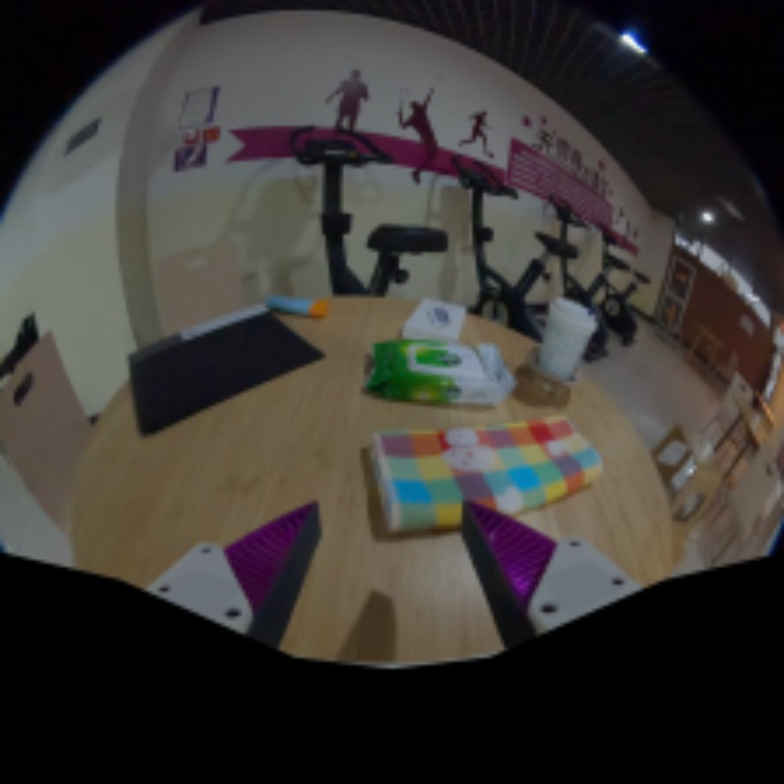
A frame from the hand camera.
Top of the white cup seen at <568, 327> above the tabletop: 15.1cm.
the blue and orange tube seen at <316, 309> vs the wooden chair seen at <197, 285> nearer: The blue and orange tube.
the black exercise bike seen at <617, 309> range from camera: 337.4cm.
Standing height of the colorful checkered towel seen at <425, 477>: 2.6cm.
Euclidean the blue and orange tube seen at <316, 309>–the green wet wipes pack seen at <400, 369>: 28.2cm.
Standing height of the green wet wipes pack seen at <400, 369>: 4.6cm.
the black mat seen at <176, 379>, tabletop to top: 1.7cm.
